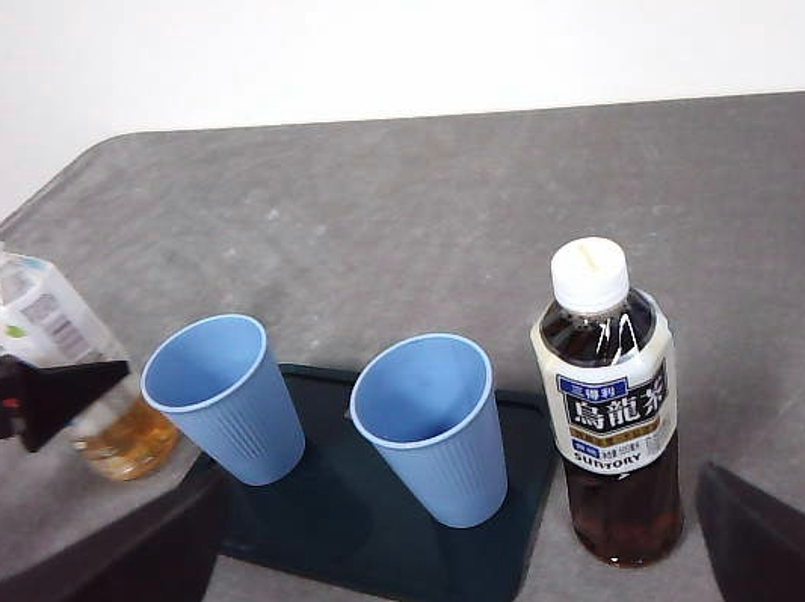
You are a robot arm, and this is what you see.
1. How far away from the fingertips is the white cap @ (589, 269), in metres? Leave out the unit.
0.169
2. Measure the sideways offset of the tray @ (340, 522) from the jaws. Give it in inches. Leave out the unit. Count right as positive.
-3.2
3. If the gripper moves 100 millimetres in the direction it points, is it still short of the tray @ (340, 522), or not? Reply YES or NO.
YES
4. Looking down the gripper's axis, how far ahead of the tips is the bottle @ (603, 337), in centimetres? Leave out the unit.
15.9
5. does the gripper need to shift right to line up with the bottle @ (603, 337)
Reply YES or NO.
YES
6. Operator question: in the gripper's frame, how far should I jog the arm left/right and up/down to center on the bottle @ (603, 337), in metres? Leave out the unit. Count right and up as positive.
[0.058, -0.036]
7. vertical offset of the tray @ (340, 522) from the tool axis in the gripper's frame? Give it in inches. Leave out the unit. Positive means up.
-8.5
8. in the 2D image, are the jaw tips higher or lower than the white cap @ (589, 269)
lower
